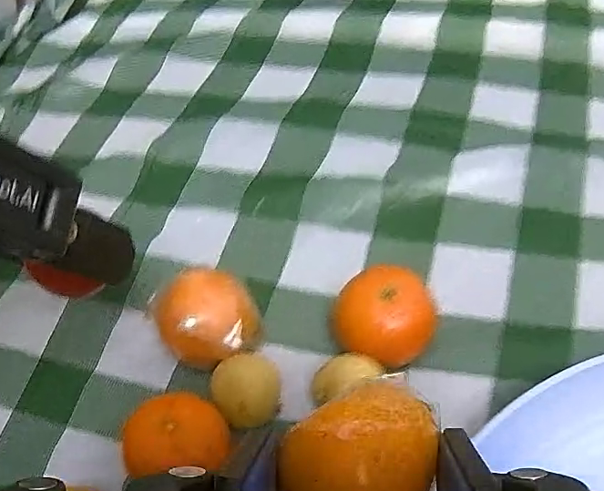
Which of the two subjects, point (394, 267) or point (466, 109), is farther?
point (466, 109)

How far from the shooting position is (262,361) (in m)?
0.239

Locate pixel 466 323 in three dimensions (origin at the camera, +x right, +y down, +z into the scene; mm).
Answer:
(63, 30, 255)

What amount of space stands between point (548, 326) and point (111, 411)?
0.563ft

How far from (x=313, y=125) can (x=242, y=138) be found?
0.036 metres

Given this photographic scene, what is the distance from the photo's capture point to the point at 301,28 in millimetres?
401

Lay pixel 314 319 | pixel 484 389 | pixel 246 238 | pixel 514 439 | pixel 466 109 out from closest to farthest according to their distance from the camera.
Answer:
1. pixel 514 439
2. pixel 484 389
3. pixel 314 319
4. pixel 246 238
5. pixel 466 109

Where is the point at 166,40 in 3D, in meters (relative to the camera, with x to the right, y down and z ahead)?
(-0.087, -0.130, 0.414)

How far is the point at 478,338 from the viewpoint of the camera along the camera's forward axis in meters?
0.250

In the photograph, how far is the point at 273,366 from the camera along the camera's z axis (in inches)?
9.44

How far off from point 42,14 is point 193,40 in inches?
5.54

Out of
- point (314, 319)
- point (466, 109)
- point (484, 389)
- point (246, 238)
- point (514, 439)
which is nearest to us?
point (514, 439)

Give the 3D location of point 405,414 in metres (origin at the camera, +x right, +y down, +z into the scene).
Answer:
(0.021, 0.034, 0.133)

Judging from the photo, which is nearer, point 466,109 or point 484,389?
point 484,389

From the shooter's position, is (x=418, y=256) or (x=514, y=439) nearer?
(x=514, y=439)

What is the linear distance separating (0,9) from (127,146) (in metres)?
0.205

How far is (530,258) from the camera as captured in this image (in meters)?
0.267

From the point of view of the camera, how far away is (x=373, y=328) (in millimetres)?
237

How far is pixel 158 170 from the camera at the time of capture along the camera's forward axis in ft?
1.088

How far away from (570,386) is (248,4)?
0.333 m

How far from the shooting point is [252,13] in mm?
420

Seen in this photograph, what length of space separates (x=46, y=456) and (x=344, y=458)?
0.162 m

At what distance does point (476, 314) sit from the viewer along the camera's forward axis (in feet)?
0.842
